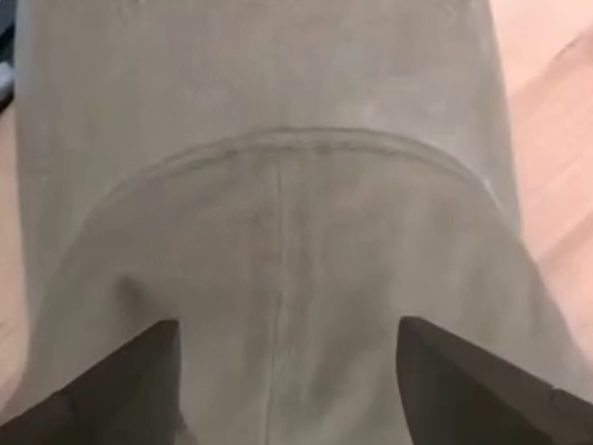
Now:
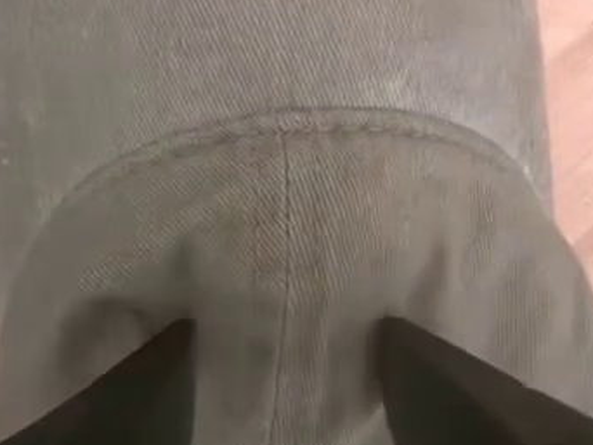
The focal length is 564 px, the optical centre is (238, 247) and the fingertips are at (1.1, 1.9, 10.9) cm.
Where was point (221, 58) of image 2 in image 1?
[225, 89]
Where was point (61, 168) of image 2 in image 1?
[93, 182]
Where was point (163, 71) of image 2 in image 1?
[179, 100]
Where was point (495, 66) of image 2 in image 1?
[455, 95]
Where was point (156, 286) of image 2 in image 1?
[171, 277]
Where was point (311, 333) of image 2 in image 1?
[299, 317]
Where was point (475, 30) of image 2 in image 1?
[436, 65]
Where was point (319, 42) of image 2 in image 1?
[305, 76]
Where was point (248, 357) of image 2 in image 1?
[247, 337]
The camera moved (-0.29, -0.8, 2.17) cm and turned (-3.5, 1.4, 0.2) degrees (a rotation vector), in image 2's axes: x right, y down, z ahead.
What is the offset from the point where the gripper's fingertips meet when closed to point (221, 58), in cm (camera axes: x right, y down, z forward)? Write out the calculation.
In image 1: (225, 89)
Lens distortion: small
Corrected for the turn = (225, 89) rotated by (3.5, -1.4, -0.2) degrees = (210, 51)
Parallax in x = 210 - 221 = -11 px
Pixels from centre = 210 - 238 = -28 px
Depth = (focal length × move right - pixels from centre × move ahead) / parallax = (564 × (-0.29) - (-28) × 2.17) / (-11) = (-163.56 - (-60.76)) / (-11) = -102.8 / (-11) = 9.3 cm
Right of the camera = (x - centre x) × depth / focal length = (221 - 238) × 9.3 / 564 = -0.3 cm
Down from the camera = (y - centre y) × depth / focal length = (58 - 247) × 9.3 / 564 = -3.1 cm
Offset = (right, down, depth) - fingertips = (-0.3, -3.1, 9.3) - (1.1, 1.9, 10.9) = (-1.4, -5.0, -1.6) cm
Between the fingers? no
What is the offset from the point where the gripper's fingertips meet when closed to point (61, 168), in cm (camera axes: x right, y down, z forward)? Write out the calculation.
In image 1: (93, 182)
Lens distortion: small
Corrected for the turn = (93, 182) rotated by (3.5, -1.4, -0.2) degrees = (77, 147)
Parallax in y = 147 - 168 = -21 px
Pixels from centre = 147 - 247 = -100 px
Depth = (focal length × move down - pixels from centre × move ahead) / parallax = (564 × (-0.8) - (-100) × 2.17) / (-21) = (-451.2 - (-217)) / (-21) = -234.2 / (-21) = 11.2 cm
Right of the camera = (x - centre x) × depth / focal length = (61 - 238) × 11.2 / 564 = -3.5 cm
Down from the camera = (y - centre y) × depth / focal length = (168 - 247) × 11.2 / 564 = -1.6 cm
Offset = (right, down, depth) - fingertips = (-3.5, -1.6, 11.2) - (1.1, 1.9, 10.9) = (-4.6, -3.5, 0.3) cm
Between the fingers? no
